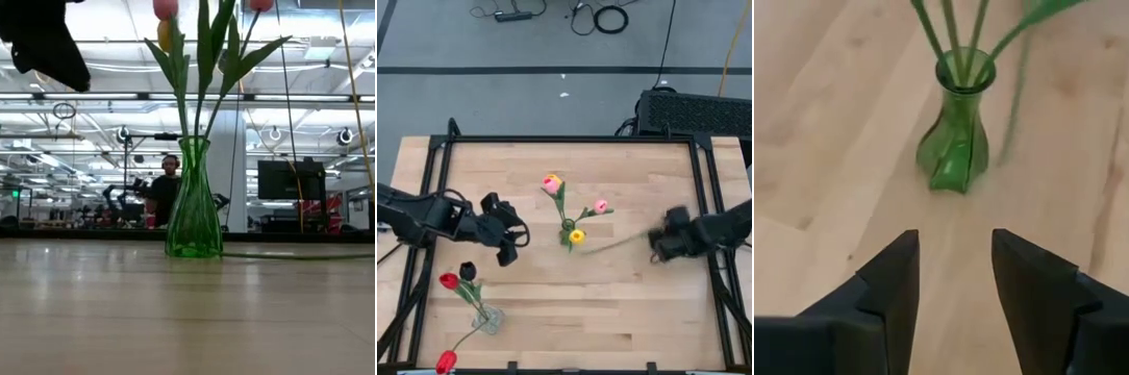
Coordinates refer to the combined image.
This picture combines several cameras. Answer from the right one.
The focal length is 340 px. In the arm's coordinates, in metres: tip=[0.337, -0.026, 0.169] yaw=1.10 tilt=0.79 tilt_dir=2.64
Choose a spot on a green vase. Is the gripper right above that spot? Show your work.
Green vase: at (955, 146)
Where the gripper would land: (928, 308)
Gap right in the picture ~ 0.019 m
Gap up in the picture ~ 0.112 m
Picture right, in the arm's axes = (cos(yaw), sin(yaw)) = (cos(1.10), sin(1.10)) = (0.454, 0.891)
Picture up, in the arm's axes = (-sin(yaw), cos(yaw)) = (-0.891, 0.454)
Move = gap right * picture right + gap up * picture up = 0.019 * (0.454, 0.891) + 0.112 * (-0.891, 0.454) = (-0.091, 0.068) m
Goal = tip + move = (0.337, -0.026) + (-0.091, 0.068) = (0.246, 0.042) m
Distance to move = sqrt((-0.091)**2 + 0.068**2) = 0.114 m
Lined up (within 0.02 m)? 0.114 >= 0.02, so no
